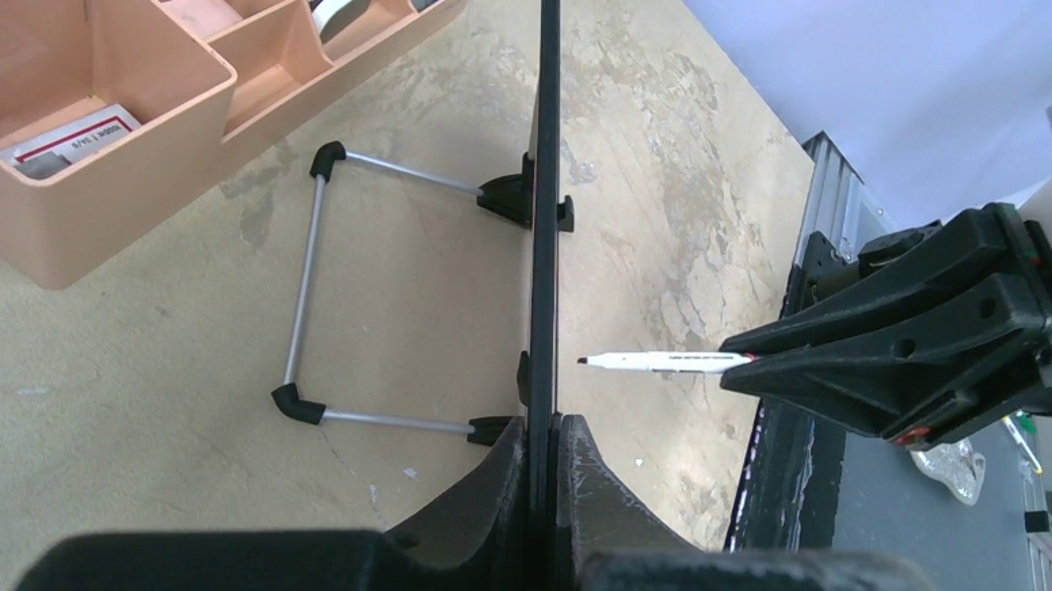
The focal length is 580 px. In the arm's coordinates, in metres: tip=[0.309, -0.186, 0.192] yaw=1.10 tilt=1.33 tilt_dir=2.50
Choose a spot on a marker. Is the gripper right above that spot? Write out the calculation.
Marker: pixel (656, 362)
Spot straight below the gripper: (351, 514)
Error right in the picture ≈ 0.099 m
Error up in the picture ≈ 0.065 m
Picture right, in the arm's axes = (cos(yaw), sin(yaw)) = (cos(1.10), sin(1.10)) = (0.454, 0.891)
Picture up, in the arm's axes = (-sin(yaw), cos(yaw)) = (-0.891, 0.454)
Move = error right * picture right + error up * picture up = 0.099 * (0.454, 0.891) + 0.065 * (-0.891, 0.454) = (-0.013, 0.118) m
Target = tip + move = (0.309, -0.186) + (-0.013, 0.118) = (0.296, -0.068) m
Distance to move = sqrt((-0.013)^2 + 0.118^2) = 0.119 m
Lined up (within 0.02 m)? 0.119 >= 0.02, so no
